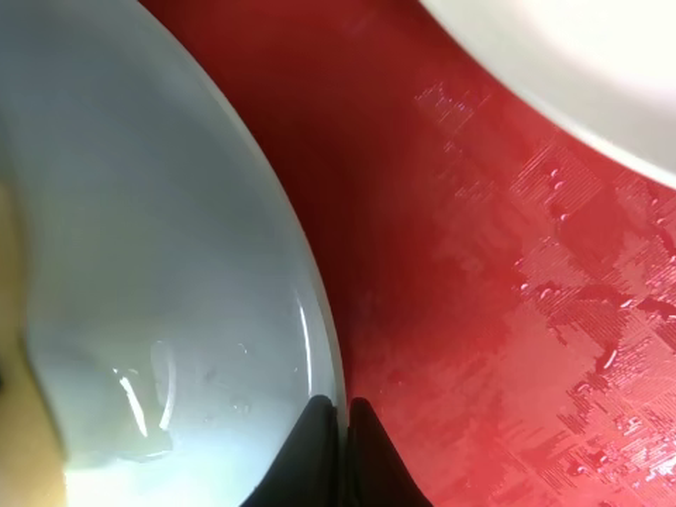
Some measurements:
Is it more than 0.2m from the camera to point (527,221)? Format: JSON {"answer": false}
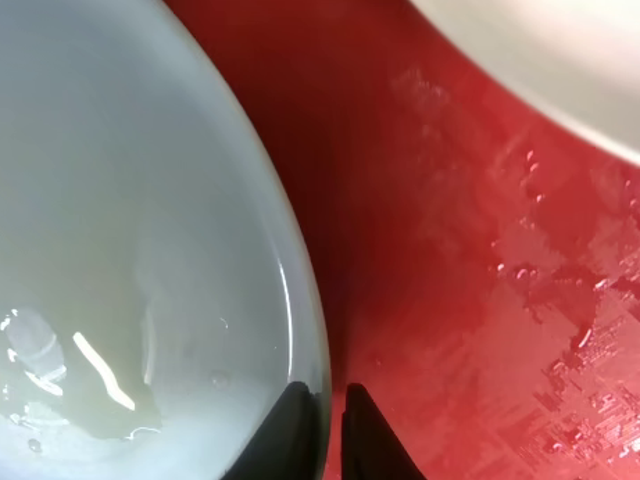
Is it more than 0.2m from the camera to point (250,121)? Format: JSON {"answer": false}
